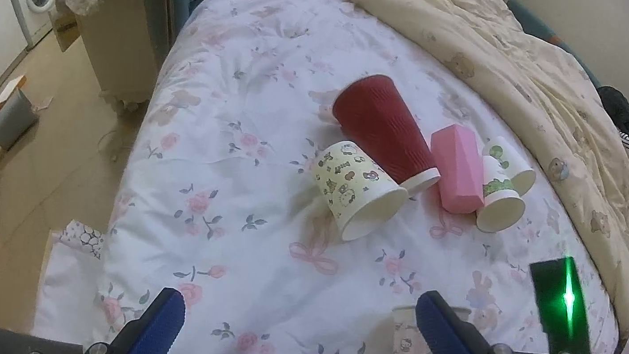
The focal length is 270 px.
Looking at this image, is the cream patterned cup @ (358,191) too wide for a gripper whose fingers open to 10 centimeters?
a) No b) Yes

a

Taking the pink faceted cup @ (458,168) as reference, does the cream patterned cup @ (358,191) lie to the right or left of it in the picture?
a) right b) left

b

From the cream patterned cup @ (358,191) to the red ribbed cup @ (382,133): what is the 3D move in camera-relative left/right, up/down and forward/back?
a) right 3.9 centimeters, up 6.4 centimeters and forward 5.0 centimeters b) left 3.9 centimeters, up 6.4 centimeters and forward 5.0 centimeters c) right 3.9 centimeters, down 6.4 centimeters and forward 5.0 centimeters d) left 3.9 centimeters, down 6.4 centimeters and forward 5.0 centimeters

a

